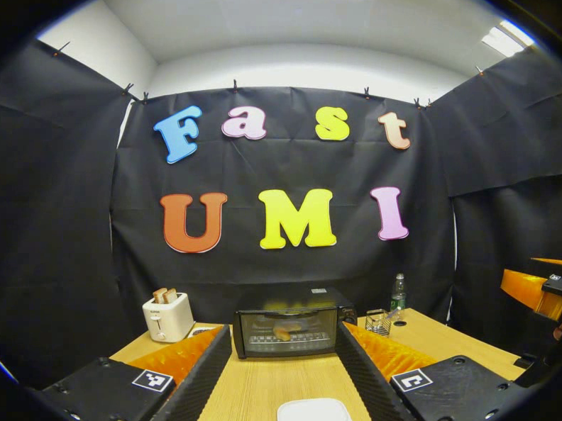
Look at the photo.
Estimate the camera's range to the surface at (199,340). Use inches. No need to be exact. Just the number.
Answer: 4
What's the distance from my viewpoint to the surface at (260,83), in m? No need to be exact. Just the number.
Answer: 1.12
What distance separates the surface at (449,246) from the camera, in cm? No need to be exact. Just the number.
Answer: 91
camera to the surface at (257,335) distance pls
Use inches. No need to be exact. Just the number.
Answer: 19
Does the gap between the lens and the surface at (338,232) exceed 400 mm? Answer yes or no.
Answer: Yes
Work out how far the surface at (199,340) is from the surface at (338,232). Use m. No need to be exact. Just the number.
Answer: 0.90
